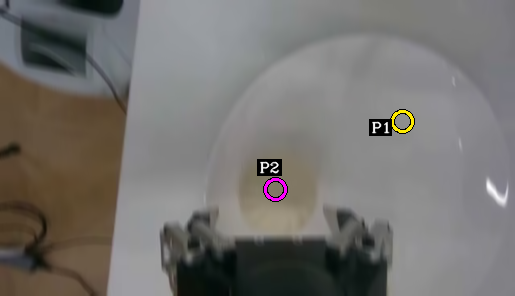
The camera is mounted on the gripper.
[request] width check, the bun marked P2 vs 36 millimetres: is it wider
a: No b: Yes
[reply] b
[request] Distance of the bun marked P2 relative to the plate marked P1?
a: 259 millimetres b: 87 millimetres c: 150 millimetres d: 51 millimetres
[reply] c
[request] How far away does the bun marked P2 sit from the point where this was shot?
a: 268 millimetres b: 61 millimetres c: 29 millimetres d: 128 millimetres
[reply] a
